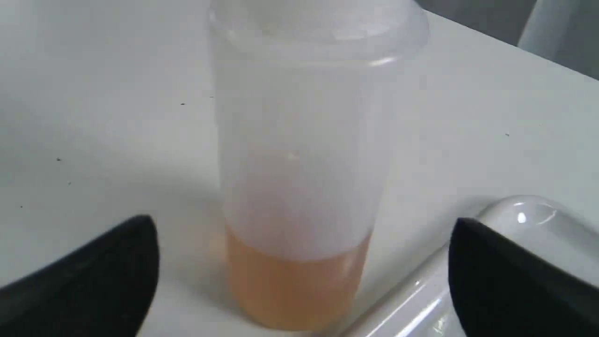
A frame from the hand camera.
So which is further, the spot at pixel (93, 15) or the spot at pixel (459, 123)?
Answer: The spot at pixel (93, 15)
Please determine whether the spot at pixel (477, 36) is closer to the camera than the spot at pixel (466, 80). Return a boolean.
Answer: False
Of the spot at pixel (578, 251) and the spot at pixel (395, 148), which one is farther from the camera?
Answer: The spot at pixel (395, 148)
Depth of the spot at pixel (120, 65) from the viewer?
Answer: Roughly 34.7 cm
